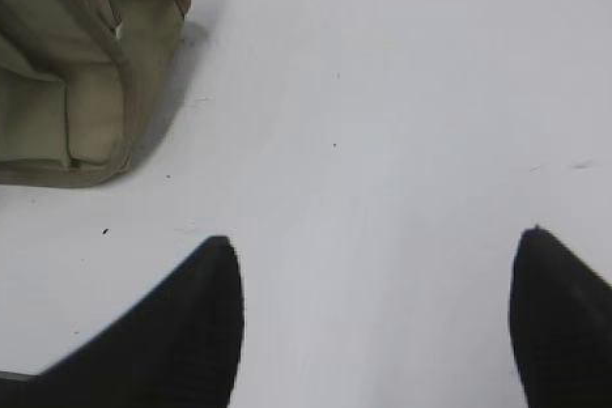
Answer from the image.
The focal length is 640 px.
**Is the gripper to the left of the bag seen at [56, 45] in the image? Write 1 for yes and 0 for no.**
0

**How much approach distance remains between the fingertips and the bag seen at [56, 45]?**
224 mm

